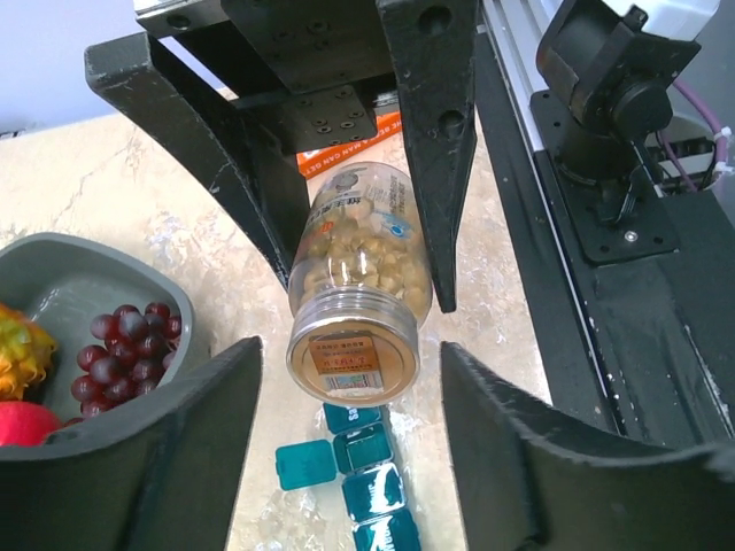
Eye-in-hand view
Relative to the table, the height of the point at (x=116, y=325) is 0.067 meters.
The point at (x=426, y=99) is 0.253 meters above the table.
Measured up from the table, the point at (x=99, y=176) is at 0.000 meters.
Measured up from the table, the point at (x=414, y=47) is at 0.270 meters.
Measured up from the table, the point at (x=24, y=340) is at 0.060 meters.
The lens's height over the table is 0.339 meters.
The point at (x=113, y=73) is 0.280 meters above the table.
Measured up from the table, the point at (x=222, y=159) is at 0.244 meters.
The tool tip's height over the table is 0.201 meters.
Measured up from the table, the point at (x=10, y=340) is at 0.068 meters.
